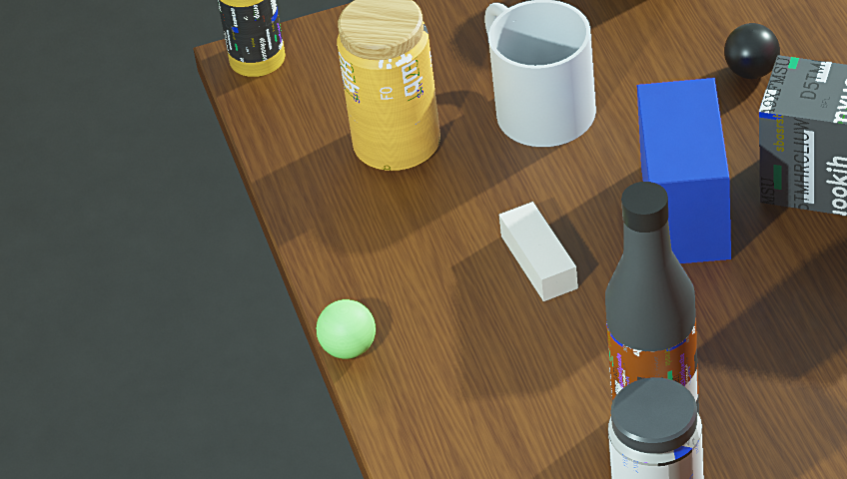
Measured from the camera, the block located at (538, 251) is 2.1 m away.
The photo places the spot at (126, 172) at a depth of 3.2 m.
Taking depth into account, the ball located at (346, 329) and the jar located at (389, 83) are 0.2 m apart.
